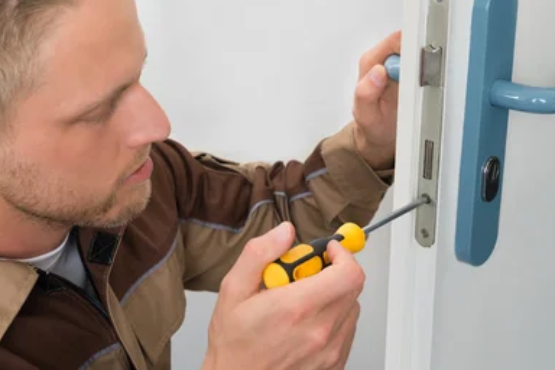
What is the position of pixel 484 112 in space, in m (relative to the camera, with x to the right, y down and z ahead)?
(0.15, -0.05, 0.68)

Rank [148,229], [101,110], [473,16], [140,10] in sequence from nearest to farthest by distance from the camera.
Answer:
[473,16] < [101,110] < [148,229] < [140,10]

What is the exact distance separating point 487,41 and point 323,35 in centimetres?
57

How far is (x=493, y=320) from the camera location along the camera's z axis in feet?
2.69

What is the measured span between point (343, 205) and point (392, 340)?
343 millimetres

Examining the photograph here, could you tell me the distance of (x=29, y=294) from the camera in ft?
2.99

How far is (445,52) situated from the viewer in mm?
667

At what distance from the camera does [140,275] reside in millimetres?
1078

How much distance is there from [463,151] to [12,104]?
0.44 meters

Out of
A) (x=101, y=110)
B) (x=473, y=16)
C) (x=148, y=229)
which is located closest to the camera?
(x=473, y=16)

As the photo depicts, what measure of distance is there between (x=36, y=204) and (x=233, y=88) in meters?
0.47

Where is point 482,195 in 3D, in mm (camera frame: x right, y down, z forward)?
(158, 8, 711)

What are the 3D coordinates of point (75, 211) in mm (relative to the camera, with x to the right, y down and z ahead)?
(-208, 28, 938)

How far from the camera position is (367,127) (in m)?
1.01

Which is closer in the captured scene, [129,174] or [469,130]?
[469,130]

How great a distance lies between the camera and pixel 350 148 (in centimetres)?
105

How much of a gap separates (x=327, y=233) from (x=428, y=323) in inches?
15.2

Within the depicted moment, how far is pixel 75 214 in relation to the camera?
3.08 feet

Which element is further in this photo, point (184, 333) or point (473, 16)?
point (184, 333)

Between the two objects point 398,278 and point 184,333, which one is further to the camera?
point 184,333

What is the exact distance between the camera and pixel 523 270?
83 cm

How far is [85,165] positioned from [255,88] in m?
0.44

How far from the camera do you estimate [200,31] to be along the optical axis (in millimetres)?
1303
